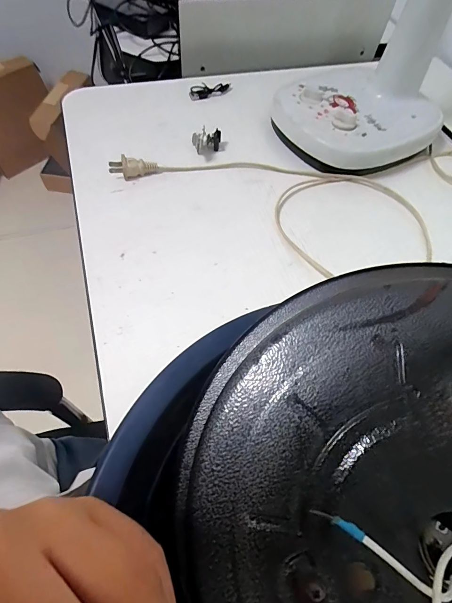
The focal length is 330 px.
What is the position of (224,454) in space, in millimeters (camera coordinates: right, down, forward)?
(-1, 77, 169)

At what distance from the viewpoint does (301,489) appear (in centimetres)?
15.5

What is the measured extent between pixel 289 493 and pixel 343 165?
0.39 m

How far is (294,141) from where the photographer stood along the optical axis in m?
0.44

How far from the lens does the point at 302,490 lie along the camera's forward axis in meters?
0.15

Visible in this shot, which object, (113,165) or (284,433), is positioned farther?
(113,165)

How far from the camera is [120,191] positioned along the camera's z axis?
15.43 inches

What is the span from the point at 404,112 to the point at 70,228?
3.853ft

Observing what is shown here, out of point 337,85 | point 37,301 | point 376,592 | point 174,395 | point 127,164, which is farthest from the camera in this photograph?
point 37,301

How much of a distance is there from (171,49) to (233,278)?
0.48 m

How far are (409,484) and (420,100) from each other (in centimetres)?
50.8

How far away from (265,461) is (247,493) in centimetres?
1.7

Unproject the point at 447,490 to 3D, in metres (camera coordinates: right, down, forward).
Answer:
(0.094, 0.080, 0.142)

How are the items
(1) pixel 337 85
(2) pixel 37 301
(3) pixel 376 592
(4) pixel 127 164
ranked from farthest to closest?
(2) pixel 37 301
(1) pixel 337 85
(4) pixel 127 164
(3) pixel 376 592

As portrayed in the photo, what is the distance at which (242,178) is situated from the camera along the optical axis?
0.41 m

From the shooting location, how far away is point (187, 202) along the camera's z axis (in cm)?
39.0

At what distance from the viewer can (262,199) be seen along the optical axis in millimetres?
400

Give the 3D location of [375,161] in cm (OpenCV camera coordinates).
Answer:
(18.7, -17.5, 41.9)

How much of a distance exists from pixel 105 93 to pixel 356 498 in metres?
0.58

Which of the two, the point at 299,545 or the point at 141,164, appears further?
the point at 141,164

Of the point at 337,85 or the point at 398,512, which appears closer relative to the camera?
the point at 398,512

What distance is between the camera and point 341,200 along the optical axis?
16.20 inches

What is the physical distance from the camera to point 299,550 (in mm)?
150
